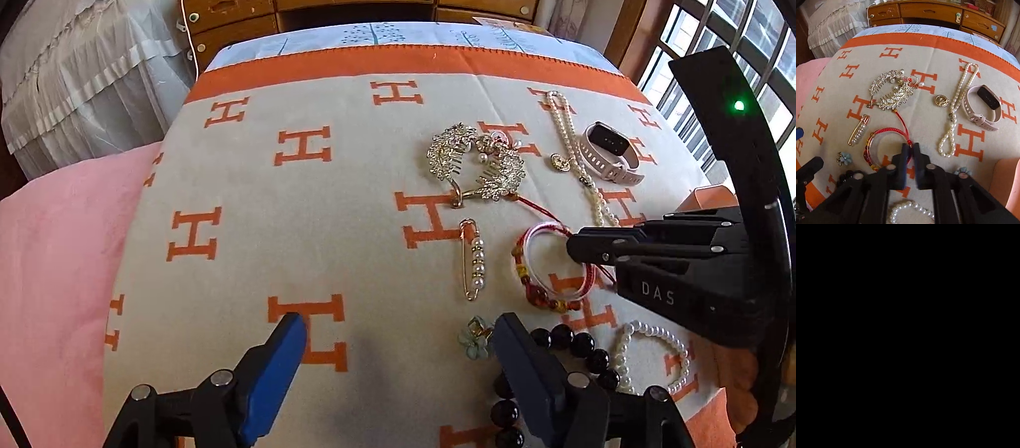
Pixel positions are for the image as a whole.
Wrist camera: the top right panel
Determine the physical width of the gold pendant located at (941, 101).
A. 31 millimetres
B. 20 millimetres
B
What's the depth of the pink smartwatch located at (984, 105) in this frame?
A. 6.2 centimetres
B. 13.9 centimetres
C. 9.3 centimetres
B
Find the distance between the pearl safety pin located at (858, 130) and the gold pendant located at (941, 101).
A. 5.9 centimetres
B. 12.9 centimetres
B
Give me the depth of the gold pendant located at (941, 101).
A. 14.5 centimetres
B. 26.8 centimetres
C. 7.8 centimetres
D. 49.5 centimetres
A
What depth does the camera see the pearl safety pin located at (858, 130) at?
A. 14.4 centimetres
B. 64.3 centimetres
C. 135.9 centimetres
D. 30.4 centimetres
A
